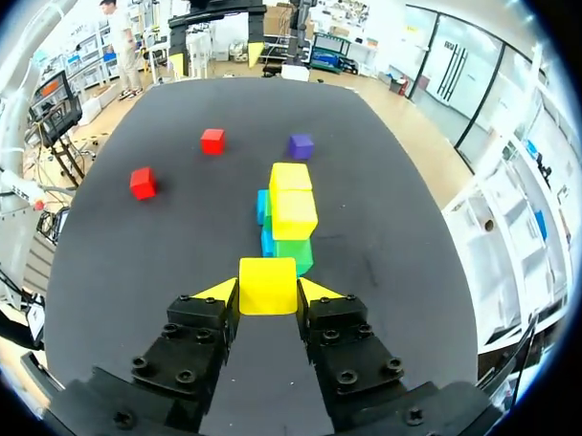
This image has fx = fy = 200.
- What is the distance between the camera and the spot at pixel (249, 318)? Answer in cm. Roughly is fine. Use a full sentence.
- The spot at pixel (249, 318) lies at roughly 18 cm from the camera.
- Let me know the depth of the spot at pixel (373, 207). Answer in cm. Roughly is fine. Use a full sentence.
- The spot at pixel (373, 207) appears at a camera distance of 29 cm.
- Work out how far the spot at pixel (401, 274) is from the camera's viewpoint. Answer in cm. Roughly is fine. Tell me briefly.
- The spot at pixel (401, 274) sits 24 cm from the camera.
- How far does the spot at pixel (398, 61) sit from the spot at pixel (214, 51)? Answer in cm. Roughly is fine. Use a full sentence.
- A string stretched from the spot at pixel (214, 51) to the spot at pixel (398, 61) would measure 391 cm.
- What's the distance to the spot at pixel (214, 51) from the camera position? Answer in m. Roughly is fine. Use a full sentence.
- In this image, the depth of the spot at pixel (214, 51) is roughly 2.50 m.
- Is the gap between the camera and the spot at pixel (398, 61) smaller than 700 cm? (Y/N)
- Y
